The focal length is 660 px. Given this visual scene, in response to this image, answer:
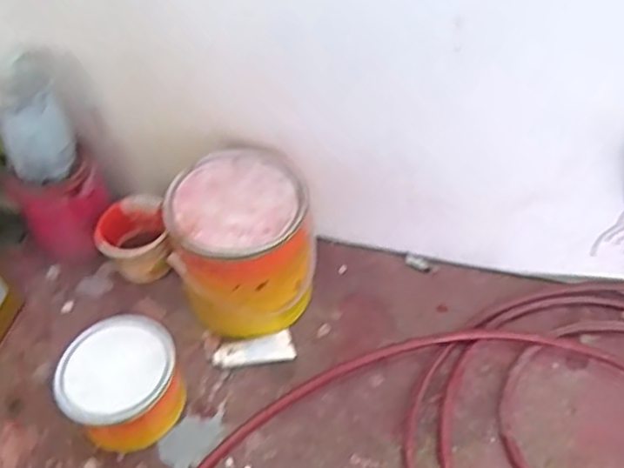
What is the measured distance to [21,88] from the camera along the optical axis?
2.387ft

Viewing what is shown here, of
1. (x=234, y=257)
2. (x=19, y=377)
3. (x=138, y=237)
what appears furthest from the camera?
(x=138, y=237)

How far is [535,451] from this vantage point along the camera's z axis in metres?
0.698

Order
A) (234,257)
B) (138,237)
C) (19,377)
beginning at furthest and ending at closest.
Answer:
1. (138,237)
2. (19,377)
3. (234,257)

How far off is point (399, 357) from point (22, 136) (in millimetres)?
493

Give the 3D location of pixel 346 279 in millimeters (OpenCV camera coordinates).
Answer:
(45, 59, 851)

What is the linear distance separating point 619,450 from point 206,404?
44.9cm

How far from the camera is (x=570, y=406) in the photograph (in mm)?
731

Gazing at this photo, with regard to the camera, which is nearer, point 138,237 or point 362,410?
point 362,410

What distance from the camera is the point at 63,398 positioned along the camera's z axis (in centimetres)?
68.5

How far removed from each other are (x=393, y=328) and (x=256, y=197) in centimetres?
23.4

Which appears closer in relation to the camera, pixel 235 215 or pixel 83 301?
pixel 235 215

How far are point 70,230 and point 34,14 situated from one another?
0.263 metres

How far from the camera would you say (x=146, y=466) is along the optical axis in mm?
704

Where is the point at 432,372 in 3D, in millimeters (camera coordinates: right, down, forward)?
(137, 159, 756)

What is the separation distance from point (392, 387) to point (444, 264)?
7.51 inches

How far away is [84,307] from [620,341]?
65.8 centimetres

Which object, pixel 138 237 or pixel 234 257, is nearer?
pixel 234 257

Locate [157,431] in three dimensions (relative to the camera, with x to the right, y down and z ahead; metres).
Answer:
(-0.167, 0.214, 0.716)

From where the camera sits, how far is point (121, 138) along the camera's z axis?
884 millimetres

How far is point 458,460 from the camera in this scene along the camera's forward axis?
694mm

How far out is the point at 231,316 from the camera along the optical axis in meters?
0.747

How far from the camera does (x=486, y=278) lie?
2.749ft
